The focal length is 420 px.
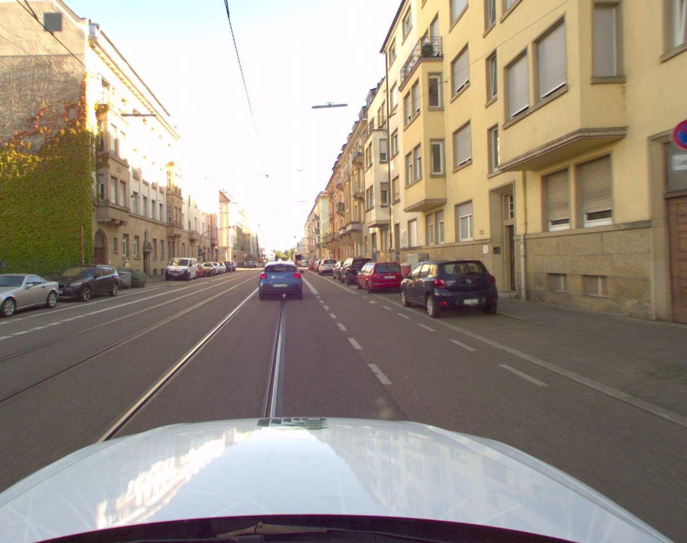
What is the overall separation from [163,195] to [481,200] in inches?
1321

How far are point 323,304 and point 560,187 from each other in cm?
783

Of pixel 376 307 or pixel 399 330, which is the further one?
pixel 376 307

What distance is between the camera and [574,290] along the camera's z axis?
1215 centimetres

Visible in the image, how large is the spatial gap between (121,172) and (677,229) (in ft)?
96.6

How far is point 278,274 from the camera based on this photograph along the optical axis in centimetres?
1558

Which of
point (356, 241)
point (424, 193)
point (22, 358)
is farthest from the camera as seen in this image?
point (356, 241)

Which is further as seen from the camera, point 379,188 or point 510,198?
point 379,188

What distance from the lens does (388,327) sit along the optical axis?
32.5 ft

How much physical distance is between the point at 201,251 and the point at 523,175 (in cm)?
4348

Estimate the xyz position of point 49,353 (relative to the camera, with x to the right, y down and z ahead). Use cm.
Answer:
(-514, 141, 680)

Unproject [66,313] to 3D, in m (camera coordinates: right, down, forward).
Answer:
(-9.18, 1.37, 12.92)

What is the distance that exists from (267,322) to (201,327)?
1.60 metres

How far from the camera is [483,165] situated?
666 inches

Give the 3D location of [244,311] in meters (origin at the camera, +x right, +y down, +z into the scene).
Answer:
(-3.04, 1.19, 12.45)

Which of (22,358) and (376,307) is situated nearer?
(22,358)

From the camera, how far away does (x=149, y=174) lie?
119 feet

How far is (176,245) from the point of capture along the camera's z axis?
4523 centimetres

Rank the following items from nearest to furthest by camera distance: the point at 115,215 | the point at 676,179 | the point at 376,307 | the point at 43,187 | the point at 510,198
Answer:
the point at 676,179 → the point at 376,307 → the point at 510,198 → the point at 43,187 → the point at 115,215

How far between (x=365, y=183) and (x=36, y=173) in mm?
23504

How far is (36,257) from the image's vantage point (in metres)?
24.0

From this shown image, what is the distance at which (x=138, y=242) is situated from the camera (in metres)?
33.6

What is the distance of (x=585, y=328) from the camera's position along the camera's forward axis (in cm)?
915
